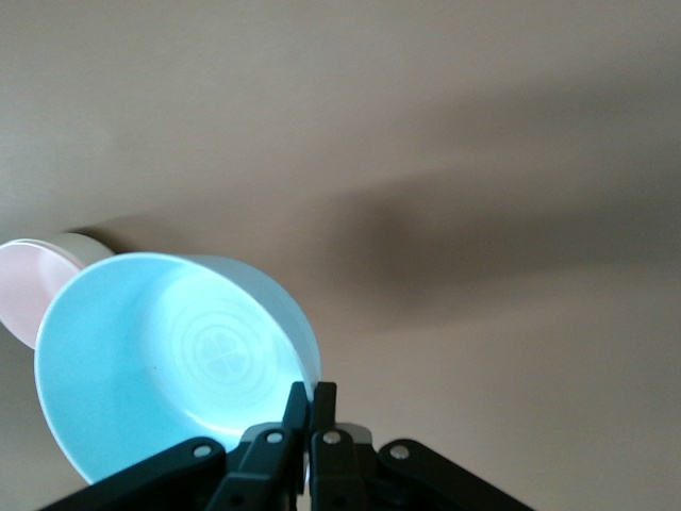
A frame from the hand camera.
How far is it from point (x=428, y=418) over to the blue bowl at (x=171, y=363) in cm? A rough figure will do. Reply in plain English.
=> Looks like 27 cm.
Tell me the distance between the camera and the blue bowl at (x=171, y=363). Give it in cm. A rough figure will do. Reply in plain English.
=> Roughly 20 cm.
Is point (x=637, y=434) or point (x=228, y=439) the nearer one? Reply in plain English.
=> It's point (x=228, y=439).
